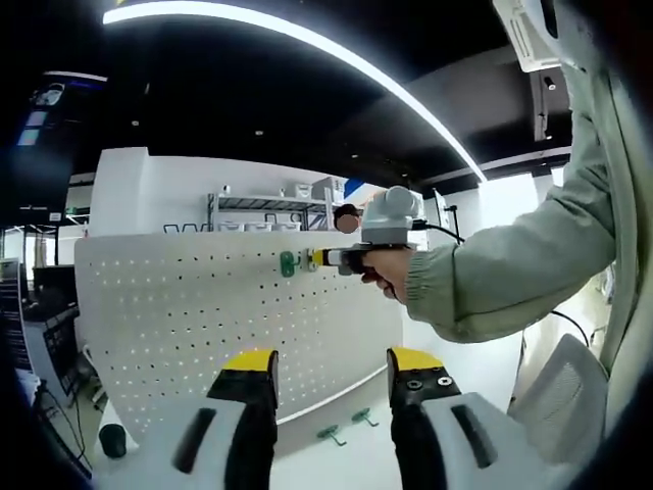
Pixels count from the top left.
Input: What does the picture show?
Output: A wide-angle view past two yellow-tipped gripper fingers shows a person's hand holding a similar device up to a white pegboard in a room with a dark ceiling.
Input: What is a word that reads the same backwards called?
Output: A palindrome
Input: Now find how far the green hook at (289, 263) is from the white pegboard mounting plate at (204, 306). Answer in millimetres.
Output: 159 millimetres
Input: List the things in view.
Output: A pegboard, green hooks, gripper fingers, a sleeved arm and hand, a handheld device, shelving, a chair, cables and ceiling lights.
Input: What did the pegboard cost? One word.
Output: Unknown
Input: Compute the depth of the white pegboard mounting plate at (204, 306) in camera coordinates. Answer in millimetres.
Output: 269 millimetres
